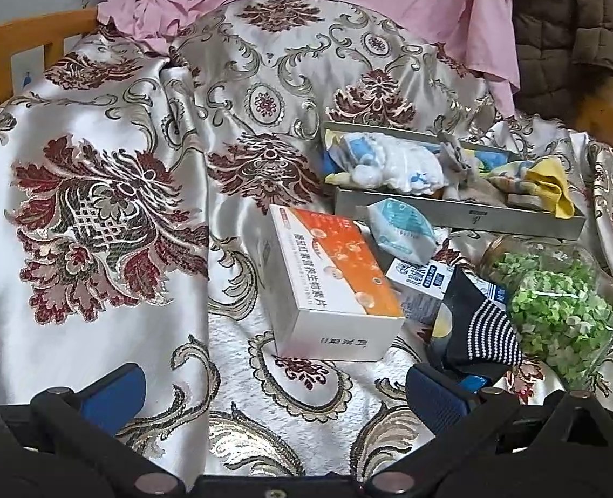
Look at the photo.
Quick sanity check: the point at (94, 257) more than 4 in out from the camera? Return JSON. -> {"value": true}
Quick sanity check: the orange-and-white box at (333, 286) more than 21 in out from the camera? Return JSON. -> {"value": false}
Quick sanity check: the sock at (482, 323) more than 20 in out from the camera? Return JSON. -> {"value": false}
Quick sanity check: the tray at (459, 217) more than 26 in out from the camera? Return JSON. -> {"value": false}
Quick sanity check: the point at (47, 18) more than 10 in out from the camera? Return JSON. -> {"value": true}
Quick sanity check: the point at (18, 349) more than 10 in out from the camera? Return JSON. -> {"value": false}
